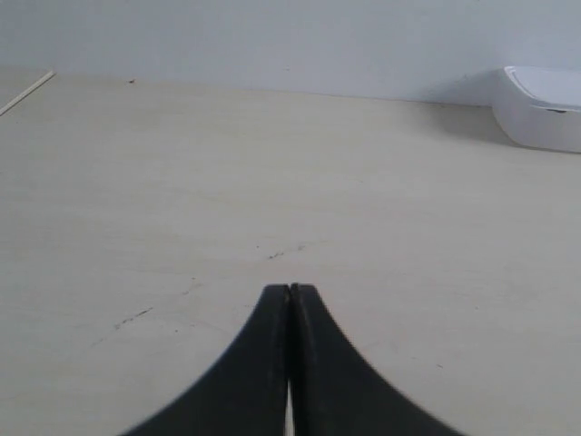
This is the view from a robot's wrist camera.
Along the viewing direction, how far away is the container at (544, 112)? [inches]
Around 20.9 inches.
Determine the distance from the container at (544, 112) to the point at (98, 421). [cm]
The distance is about 54.1 centimetres.
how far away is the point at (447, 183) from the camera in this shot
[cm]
Close to 48.7 centimetres.
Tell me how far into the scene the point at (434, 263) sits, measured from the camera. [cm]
About 38.4 centimetres.
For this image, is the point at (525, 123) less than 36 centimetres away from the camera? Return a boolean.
False
